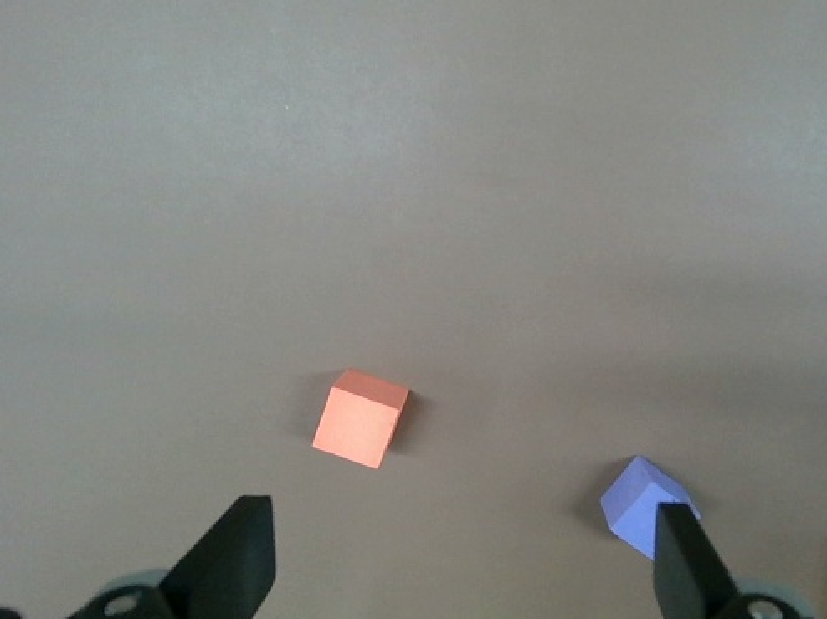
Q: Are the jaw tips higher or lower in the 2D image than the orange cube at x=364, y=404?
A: Lower
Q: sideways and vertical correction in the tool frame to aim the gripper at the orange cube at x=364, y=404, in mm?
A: Left by 114 mm, down by 72 mm
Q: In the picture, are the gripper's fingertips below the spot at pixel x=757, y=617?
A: No
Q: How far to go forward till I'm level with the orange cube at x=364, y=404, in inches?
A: Approx. 15.6 in
